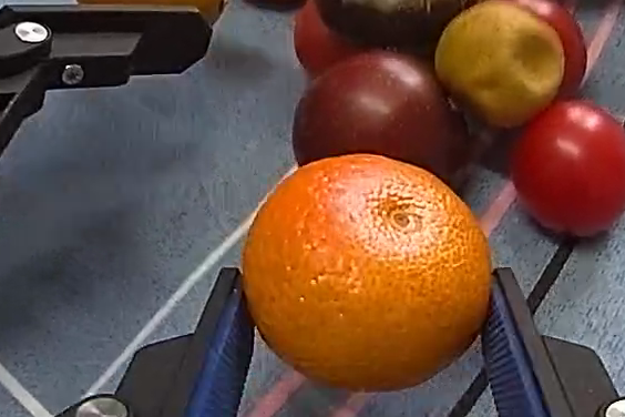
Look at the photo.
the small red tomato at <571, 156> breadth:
3 centimeters
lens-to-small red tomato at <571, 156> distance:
14 centimeters
